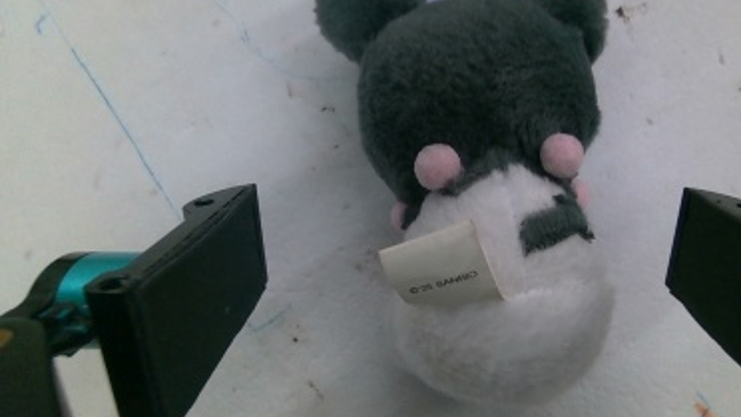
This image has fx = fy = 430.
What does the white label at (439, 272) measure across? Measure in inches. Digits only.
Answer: 0.7
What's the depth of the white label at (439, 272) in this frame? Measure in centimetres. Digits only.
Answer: 7.7
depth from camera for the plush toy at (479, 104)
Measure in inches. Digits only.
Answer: 3.8
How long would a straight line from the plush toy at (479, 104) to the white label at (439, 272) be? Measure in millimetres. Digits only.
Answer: 40
